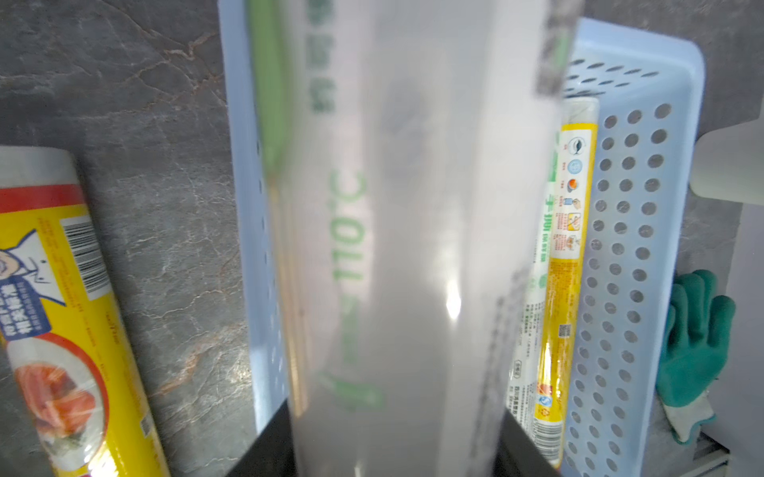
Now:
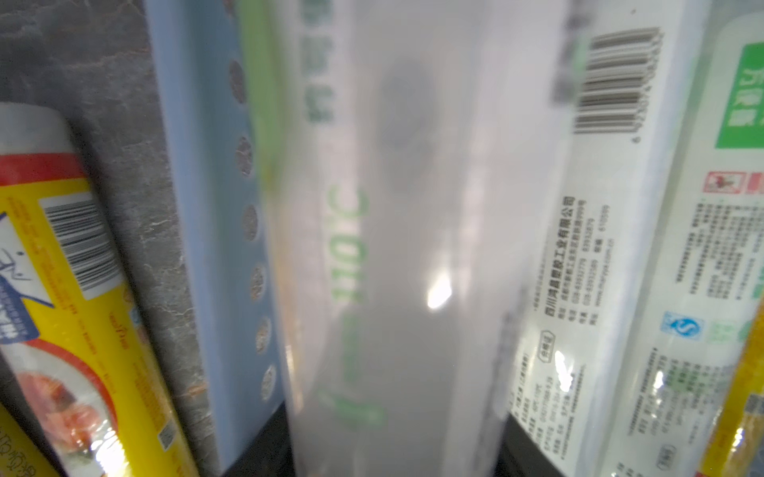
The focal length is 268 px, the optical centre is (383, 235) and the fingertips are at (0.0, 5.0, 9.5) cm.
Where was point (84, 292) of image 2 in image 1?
[88, 294]
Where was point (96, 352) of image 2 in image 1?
[95, 345]
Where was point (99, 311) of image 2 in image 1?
[99, 310]
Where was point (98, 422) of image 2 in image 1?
[93, 407]
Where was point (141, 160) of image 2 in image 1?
[135, 189]
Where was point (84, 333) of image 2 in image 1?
[87, 328]
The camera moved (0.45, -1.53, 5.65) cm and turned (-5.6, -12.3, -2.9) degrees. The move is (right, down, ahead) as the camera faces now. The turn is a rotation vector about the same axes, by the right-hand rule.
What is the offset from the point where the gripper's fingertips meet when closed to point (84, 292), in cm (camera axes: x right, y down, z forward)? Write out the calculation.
Same point in image 1: (88, 294)
Lens distortion: small
With the camera's turn undone = (88, 294) rotated by (5.6, 12.3, 2.9) degrees = (193, 248)
Disparity in x = 193 - 84 = 109 px
Pixels from centre = 193 - 383 = -190 px
Depth = (focal length * move right - pixels from centre * move ahead) / disparity = (268 * 0.45 - (-190) * 5.65) / 109 = (120.6 - (-1073.5)) / 109 = 1194.1 / 109 = 11.0 cm
Right of the camera = (x - centre x) * depth / focal length = (84 - 383) * 11.0 / 268 = -12.3 cm
Down from the camera = (y - centre y) * depth / focal length = (292 - 235) * 11.0 / 268 = 2.3 cm
Offset = (right, down, depth) - fingertips = (-12.3, 2.3, 11.0) - (0.0, 5.0, 9.5) = (-12.3, -2.7, 1.5) cm
If I closed now, would that point be between the fingertips? no
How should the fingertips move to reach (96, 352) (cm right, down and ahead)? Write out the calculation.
Same point in image 1: (95, 345)
Lens distortion: small
With the camera's turn undone = (95, 345) rotated by (5.6, 12.3, 2.9) degrees = (199, 289)
Disparity in x = 199 - 96 = 103 px
Pixels from centre = 199 - 383 = -184 px
Depth = (focal length * move right - pixels from centre * move ahead) / disparity = (268 * 0.45 - (-184) * 5.65) / 103 = (120.6 - (-1039.6)) / 103 = 1160.2 / 103 = 11.3 cm
Right of the camera ~ -12.2 cm
Down from the camera ~ 4.7 cm
Offset = (right, down, depth) - fingertips = (-12.2, 4.7, 11.3) - (0.0, 5.0, 9.5) = (-12.2, -0.3, 1.8) cm
If I closed now, would that point be between the fingertips? no
